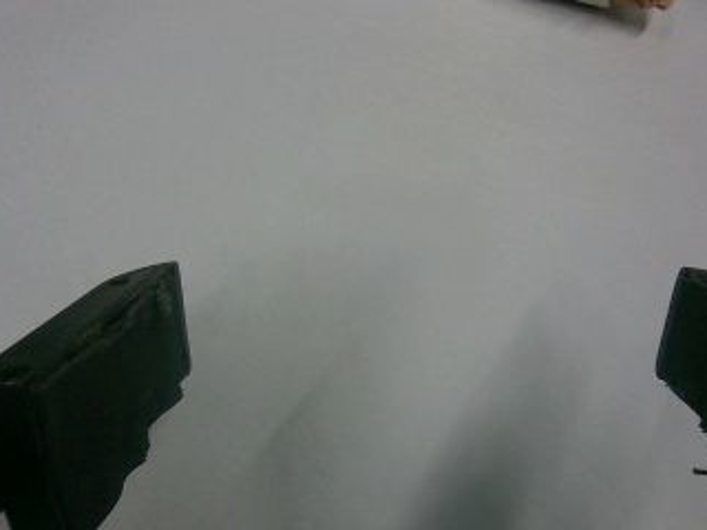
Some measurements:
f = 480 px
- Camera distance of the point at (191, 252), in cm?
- 15.2 cm
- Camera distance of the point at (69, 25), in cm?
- 21.6 cm
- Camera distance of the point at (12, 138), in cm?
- 17.7 cm
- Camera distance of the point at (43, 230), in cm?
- 15.5 cm
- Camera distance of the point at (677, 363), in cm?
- 8.1 cm
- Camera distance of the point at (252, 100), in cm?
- 19.1 cm
